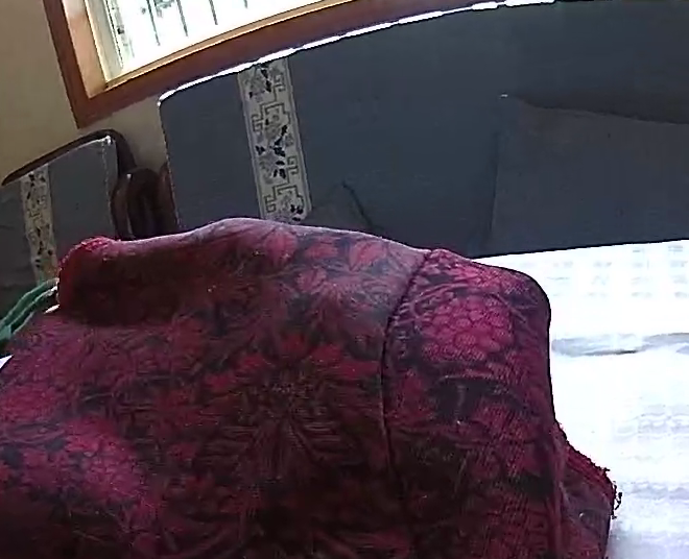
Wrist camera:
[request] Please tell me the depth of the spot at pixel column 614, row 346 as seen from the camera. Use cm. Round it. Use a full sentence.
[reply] The range from the camera to the spot at pixel column 614, row 346 is 30 cm.
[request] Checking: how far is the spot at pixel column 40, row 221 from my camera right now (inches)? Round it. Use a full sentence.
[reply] The distance from the camera to the spot at pixel column 40, row 221 is 63 in.
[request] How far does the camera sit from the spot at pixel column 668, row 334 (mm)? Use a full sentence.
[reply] The spot at pixel column 668, row 334 sits 299 mm from the camera.
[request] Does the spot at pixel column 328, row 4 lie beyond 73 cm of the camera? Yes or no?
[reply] yes
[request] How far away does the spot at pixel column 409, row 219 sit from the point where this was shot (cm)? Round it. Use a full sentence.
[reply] The camera is separated from the spot at pixel column 409, row 219 by 126 cm.
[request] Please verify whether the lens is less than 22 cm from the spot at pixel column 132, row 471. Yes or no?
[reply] yes
